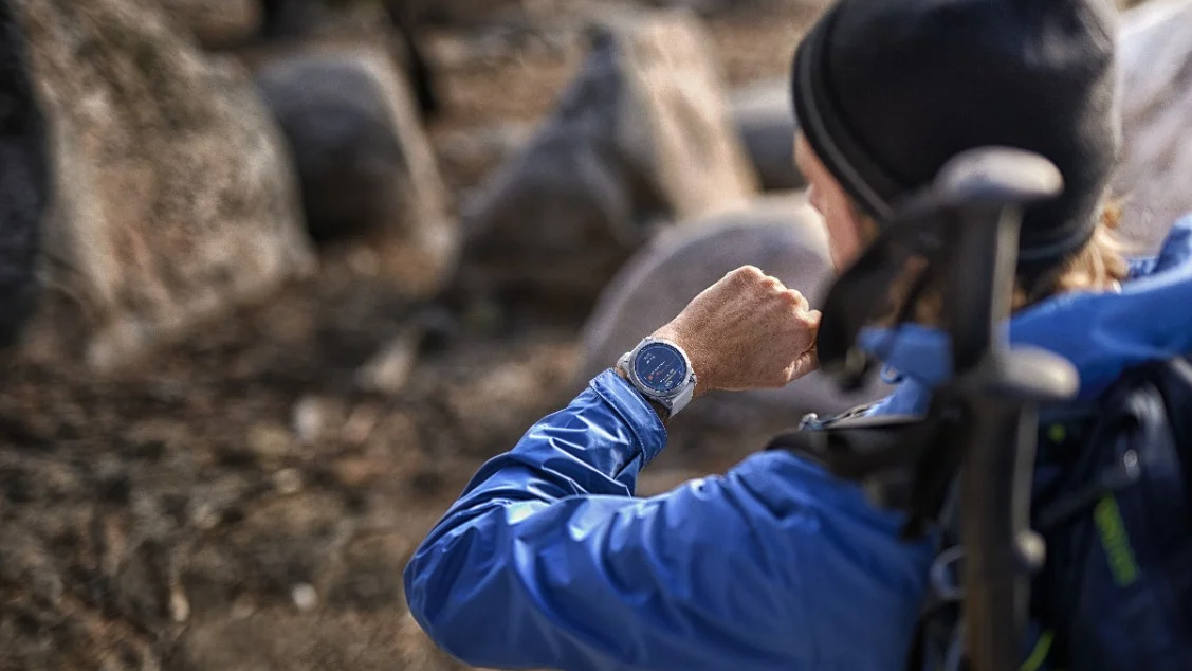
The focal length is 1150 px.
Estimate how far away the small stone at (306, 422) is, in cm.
449.6
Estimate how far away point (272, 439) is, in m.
4.281
